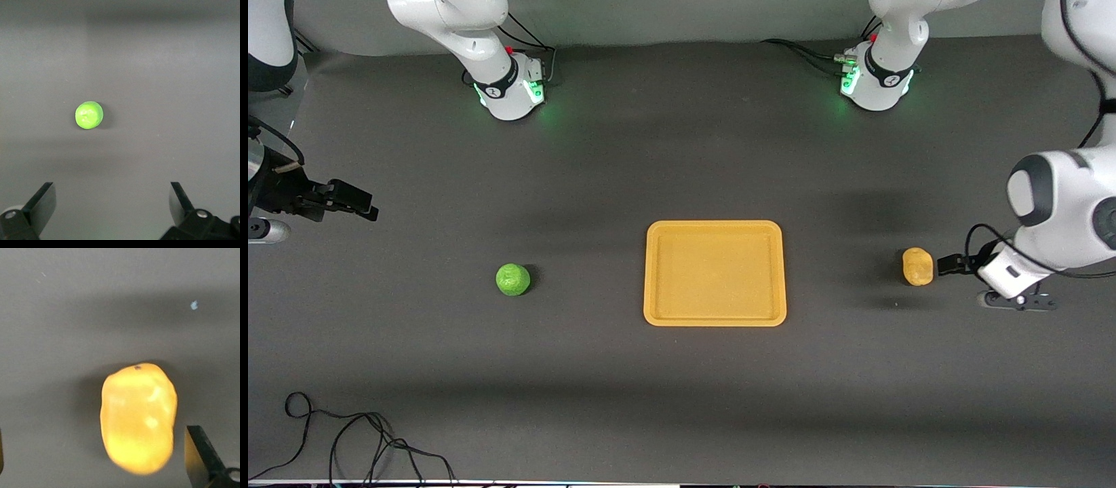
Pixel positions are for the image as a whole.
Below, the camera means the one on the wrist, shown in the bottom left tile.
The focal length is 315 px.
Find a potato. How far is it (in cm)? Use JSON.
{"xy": [139, 416], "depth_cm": 23.5}
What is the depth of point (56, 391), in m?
0.280
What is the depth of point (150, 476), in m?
0.302
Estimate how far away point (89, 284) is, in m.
0.259
